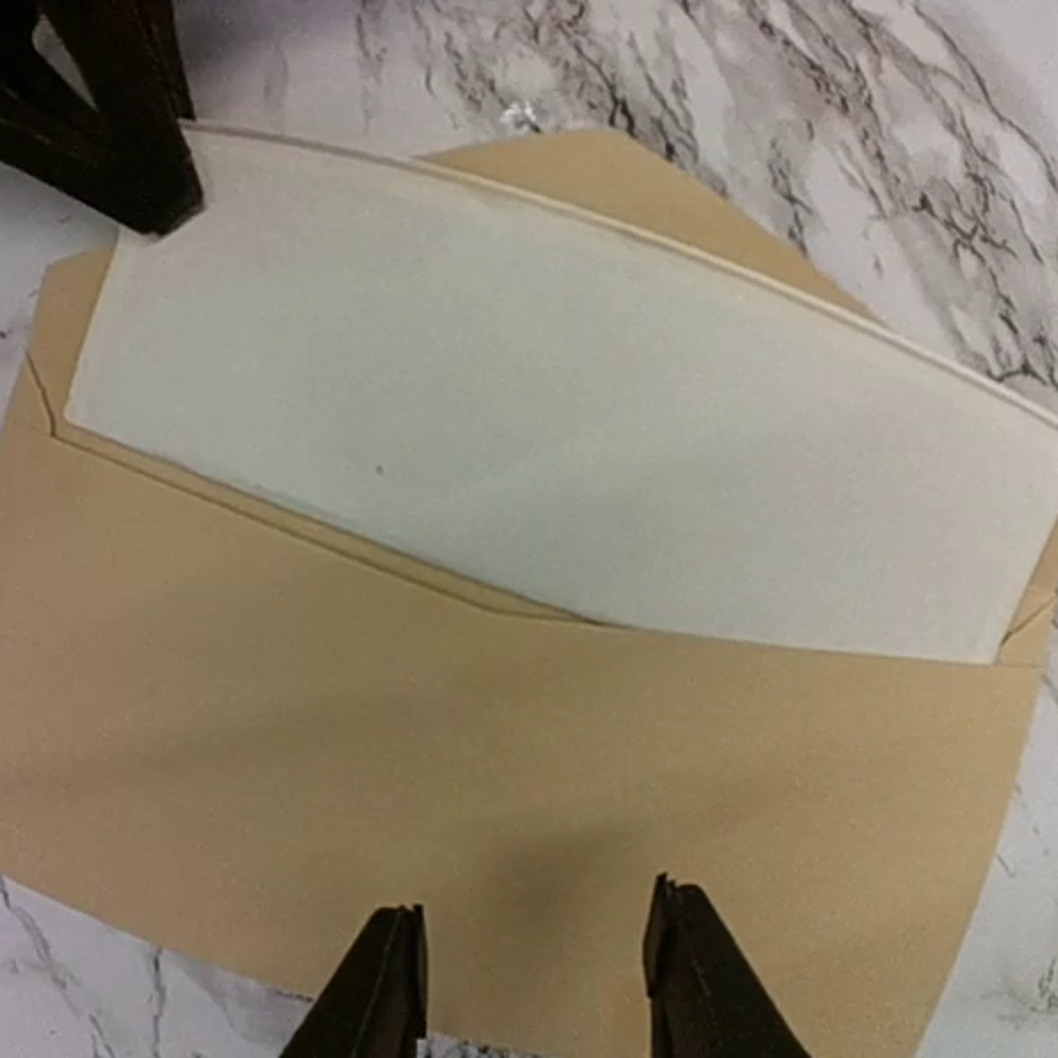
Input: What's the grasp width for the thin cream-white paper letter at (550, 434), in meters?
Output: The thin cream-white paper letter at (550, 434): about 0.065 m.
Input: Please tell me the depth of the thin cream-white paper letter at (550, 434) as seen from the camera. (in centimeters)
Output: 13.1 cm.
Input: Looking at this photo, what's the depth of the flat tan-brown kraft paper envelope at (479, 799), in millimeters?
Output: Roughly 133 mm from the viewpoint.
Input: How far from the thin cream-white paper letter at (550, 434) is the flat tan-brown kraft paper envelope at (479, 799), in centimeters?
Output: Somewhere around 6.4 cm.
